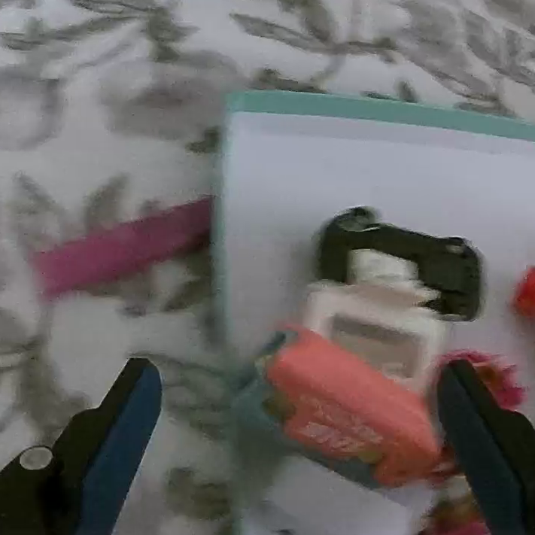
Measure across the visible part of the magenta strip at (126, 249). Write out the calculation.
Physical span ≈ 2.3 cm
Edges: (118, 223), (135, 275)
Apparent span = √((135 − 118)² + (275 − 223)²) = 55 px
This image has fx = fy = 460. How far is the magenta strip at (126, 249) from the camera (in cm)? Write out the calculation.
Distance = focal length × physical span / apparent span = 460 × 2.3 / 55 = 19.2 cm
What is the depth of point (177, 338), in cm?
18.1
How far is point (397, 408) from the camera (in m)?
0.110
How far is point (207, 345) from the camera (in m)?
0.183
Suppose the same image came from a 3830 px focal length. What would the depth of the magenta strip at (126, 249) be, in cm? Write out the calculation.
Distance = focal length × physical span / apparent span = 3830 × 2.3 / 55 = 160.2 cm
